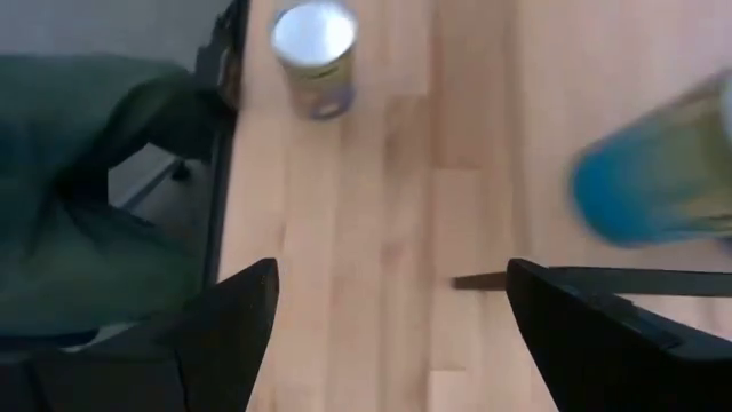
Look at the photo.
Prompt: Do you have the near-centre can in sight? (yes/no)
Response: yes

